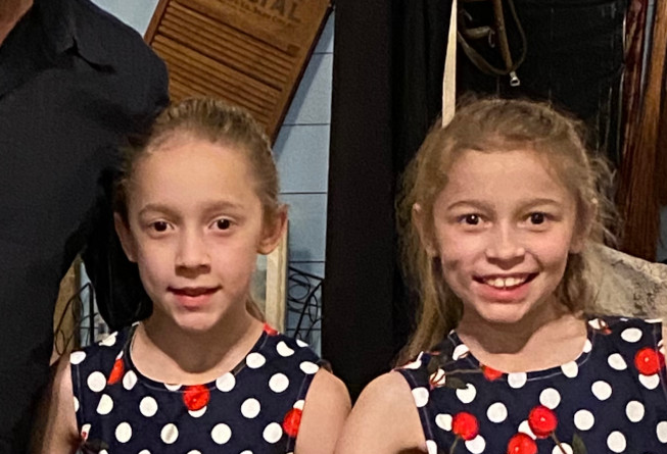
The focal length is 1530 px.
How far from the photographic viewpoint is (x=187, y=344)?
6.26ft

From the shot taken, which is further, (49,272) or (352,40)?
(352,40)

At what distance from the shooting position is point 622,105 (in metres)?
5.30

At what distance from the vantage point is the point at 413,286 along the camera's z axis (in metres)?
3.15

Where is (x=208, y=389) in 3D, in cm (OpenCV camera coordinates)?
(-15, 20, 187)

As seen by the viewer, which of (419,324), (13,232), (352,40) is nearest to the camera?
(13,232)

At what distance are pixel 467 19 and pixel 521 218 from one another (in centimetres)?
328

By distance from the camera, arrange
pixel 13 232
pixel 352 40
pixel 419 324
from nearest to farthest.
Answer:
1. pixel 13 232
2. pixel 419 324
3. pixel 352 40

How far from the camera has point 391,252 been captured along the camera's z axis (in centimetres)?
339

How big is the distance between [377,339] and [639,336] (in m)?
1.47

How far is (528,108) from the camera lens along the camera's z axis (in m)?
2.01

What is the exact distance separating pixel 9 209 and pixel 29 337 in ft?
0.48

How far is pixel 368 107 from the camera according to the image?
3.41m

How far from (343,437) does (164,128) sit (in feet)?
1.40

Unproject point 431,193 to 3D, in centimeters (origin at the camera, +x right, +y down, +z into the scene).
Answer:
(12, -4, 197)

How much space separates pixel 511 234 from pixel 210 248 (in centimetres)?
36

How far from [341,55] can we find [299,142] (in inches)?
14.1

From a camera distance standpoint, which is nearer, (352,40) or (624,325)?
(624,325)

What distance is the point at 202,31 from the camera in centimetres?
374

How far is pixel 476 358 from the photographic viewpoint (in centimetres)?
191

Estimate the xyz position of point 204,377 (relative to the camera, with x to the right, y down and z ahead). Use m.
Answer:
(-0.16, 0.19, 1.89)

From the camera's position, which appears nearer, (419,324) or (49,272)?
(49,272)

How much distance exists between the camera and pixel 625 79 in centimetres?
525
